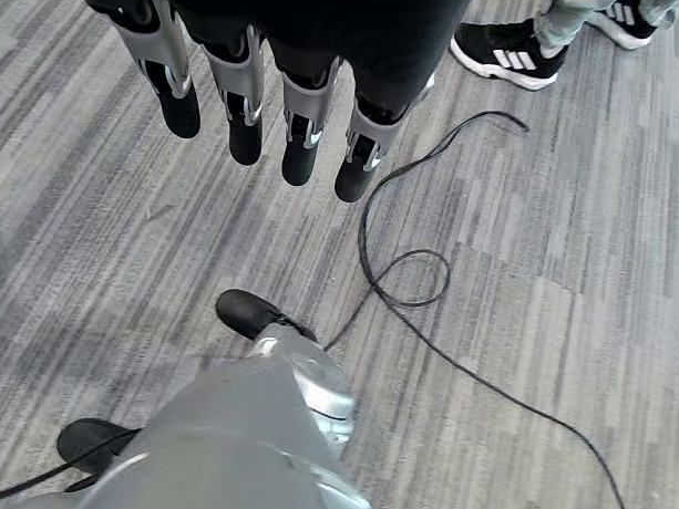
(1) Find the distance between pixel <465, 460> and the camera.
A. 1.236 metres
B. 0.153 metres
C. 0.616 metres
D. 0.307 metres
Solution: C. 0.616 metres
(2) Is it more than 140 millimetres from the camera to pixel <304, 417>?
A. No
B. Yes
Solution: B. Yes
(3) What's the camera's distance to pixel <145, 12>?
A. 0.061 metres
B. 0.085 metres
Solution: B. 0.085 metres
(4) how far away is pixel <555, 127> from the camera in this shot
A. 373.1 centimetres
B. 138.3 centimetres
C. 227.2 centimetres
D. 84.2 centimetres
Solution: D. 84.2 centimetres
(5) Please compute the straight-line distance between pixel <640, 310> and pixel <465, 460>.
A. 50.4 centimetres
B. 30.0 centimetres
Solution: A. 50.4 centimetres
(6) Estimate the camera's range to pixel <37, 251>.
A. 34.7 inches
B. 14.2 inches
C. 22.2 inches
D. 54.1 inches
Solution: C. 22.2 inches
